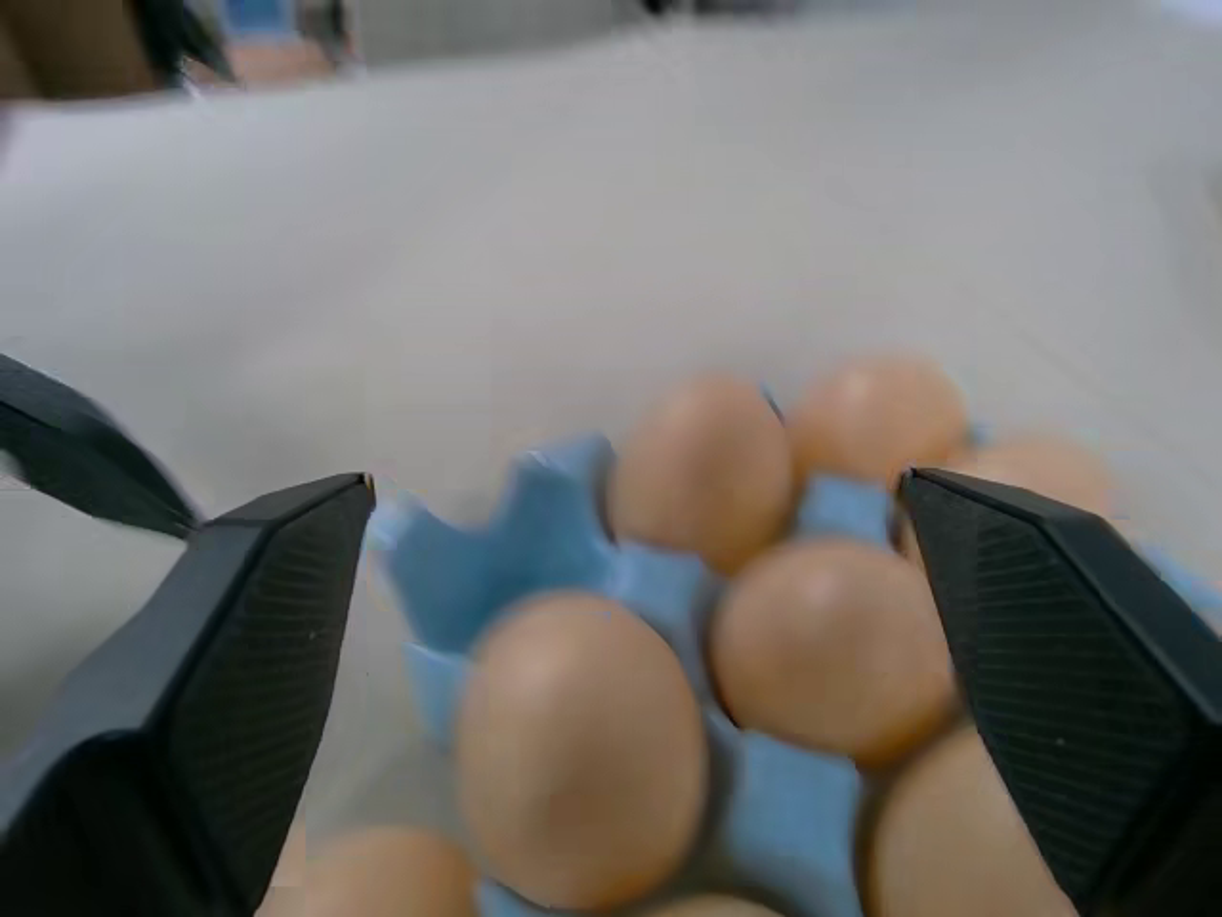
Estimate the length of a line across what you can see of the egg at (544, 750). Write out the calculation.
Actual size ≈ 4.3 cm
Edge pixels: (457, 750), (705, 750)
Apparent size = 705 - 457 = 248 px
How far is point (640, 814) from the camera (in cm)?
12.0
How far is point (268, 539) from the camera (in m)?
0.07
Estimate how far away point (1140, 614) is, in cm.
6.3
